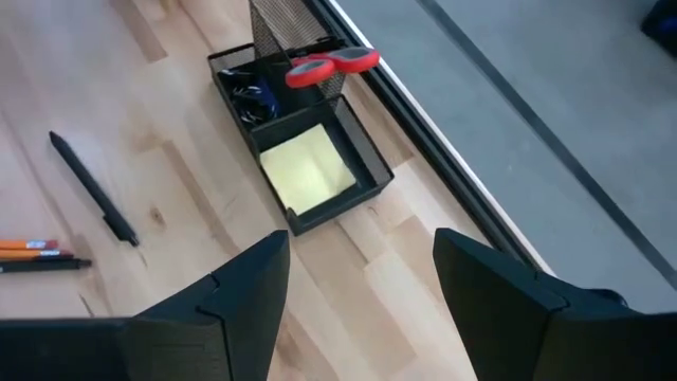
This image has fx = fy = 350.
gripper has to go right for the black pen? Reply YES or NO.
NO
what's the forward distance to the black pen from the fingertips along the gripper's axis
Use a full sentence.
Looking down the gripper's axis, the fingertips are behind the black pen by 20.7 cm.
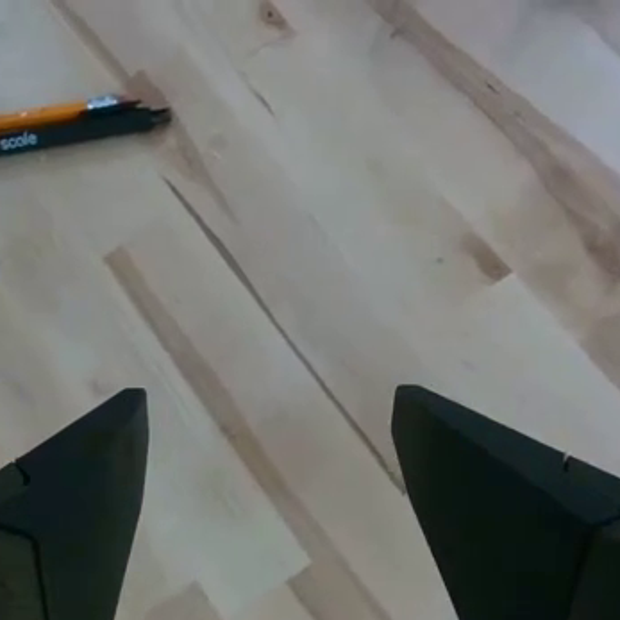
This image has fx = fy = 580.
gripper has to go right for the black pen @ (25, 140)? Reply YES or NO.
NO
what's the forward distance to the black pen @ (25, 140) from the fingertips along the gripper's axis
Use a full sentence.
Looking down the gripper's axis, the fingertips are behind the black pen @ (25, 140) by 18.5 cm.
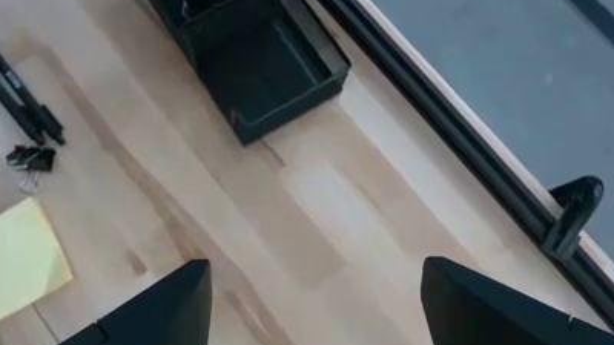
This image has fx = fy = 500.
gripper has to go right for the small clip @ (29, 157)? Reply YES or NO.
NO
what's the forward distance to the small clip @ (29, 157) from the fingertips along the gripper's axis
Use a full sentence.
Looking down the gripper's axis, the fingertips are behind the small clip @ (29, 157) by 30.5 cm.
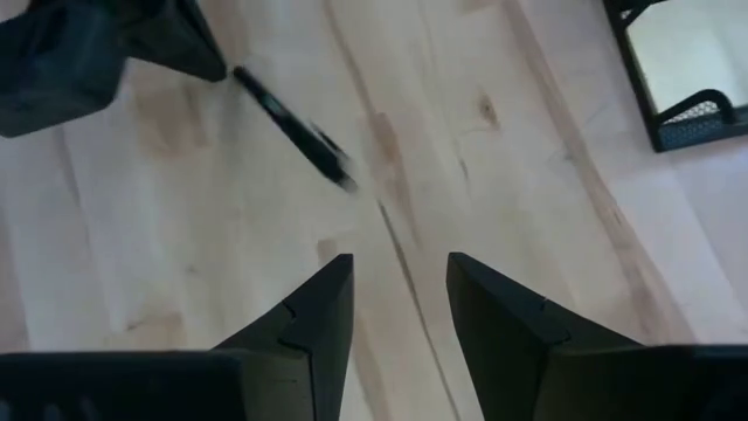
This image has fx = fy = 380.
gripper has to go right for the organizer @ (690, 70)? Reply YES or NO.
YES
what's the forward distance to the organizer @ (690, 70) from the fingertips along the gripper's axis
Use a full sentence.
Looking down the gripper's axis, the fingertips are behind the organizer @ (690, 70) by 15.6 cm.
